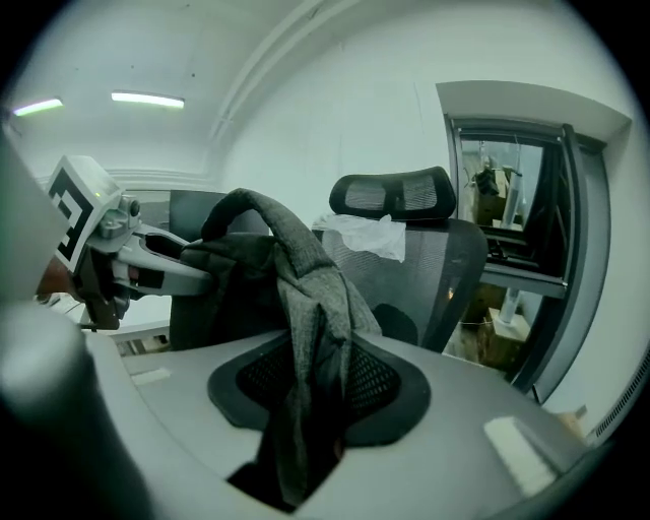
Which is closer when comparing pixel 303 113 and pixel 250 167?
pixel 303 113

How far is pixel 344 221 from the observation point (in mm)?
454

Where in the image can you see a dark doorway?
[518, 223]

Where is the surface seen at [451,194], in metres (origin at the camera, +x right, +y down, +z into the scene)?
(0.278, -0.133, 0.262)

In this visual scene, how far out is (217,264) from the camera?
12.9cm

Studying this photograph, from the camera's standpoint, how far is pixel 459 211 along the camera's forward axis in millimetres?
605

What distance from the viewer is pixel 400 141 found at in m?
0.538

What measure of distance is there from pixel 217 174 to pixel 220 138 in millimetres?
725

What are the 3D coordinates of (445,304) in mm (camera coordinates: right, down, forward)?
(277, 109, 286)

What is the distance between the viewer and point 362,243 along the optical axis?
0.421m

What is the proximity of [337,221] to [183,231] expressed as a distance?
0.785 m

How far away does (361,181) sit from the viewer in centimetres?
45.6

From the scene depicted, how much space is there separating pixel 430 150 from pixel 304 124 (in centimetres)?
95.5

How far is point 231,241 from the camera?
0.130m

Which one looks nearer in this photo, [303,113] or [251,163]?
[303,113]

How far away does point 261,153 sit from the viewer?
145.4 centimetres

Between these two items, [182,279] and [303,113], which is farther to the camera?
[303,113]

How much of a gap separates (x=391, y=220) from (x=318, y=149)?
803 millimetres
